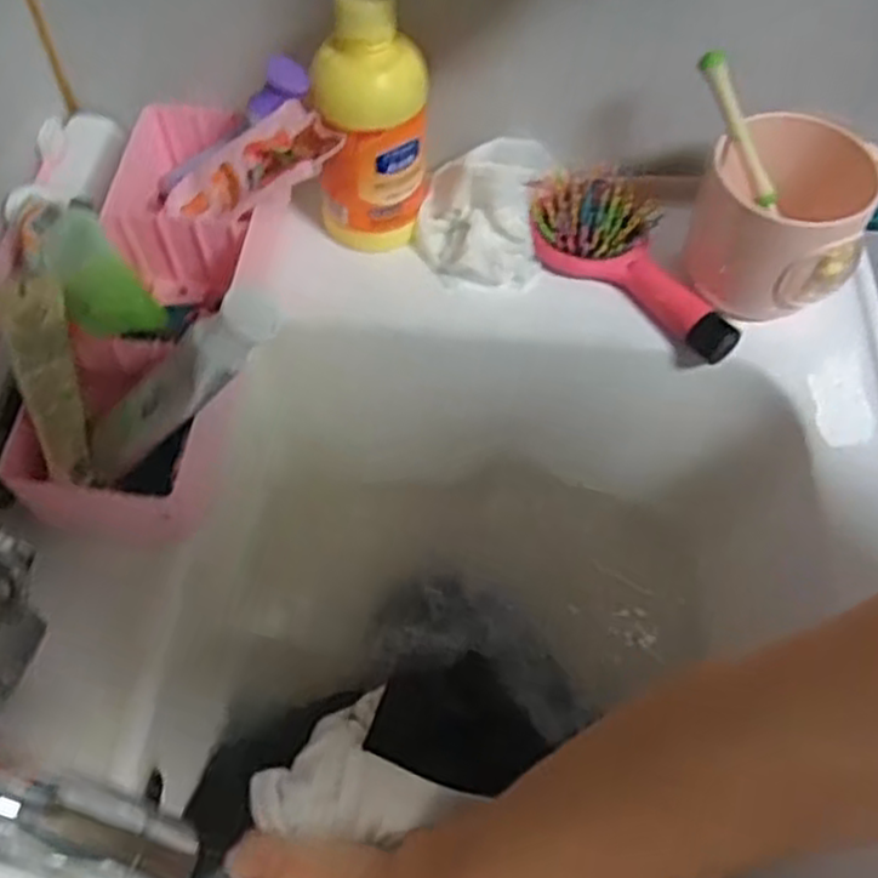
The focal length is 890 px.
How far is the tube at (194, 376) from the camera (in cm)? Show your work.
Edges: (267, 299), (89, 478)
True size ≈ 11.5 cm
Size in pixels = sqrt((267 - 89)^2 + (478 - 299)^2) = 252 px
Depth = focal length * true size / size in pixels = 890 * 11.5 / 252 = 40.6 cm
